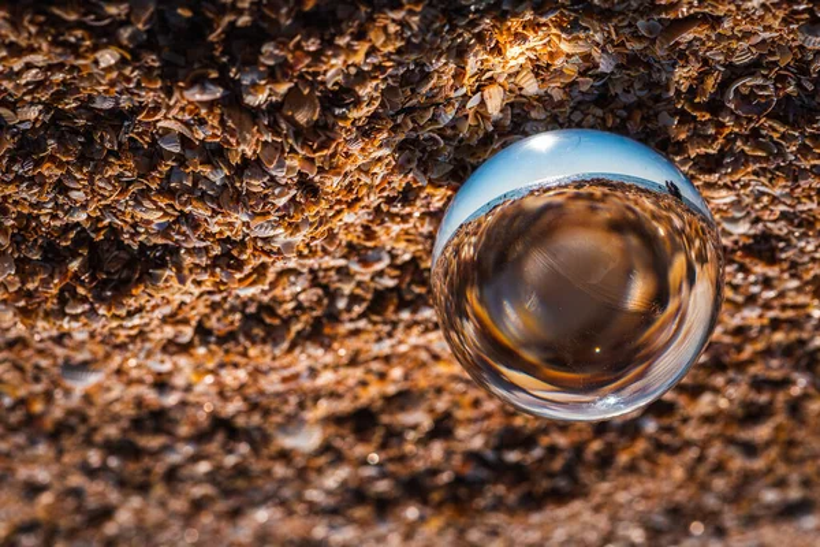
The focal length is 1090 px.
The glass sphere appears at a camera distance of 30.3 cm.
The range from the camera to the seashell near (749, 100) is 32.9 cm.
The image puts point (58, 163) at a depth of 31.5 cm.
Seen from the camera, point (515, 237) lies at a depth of 30.8 cm.
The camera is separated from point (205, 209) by 32.3 cm.
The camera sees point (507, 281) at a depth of 30.7 cm.
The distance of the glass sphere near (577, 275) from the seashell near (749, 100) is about 8.1 cm.
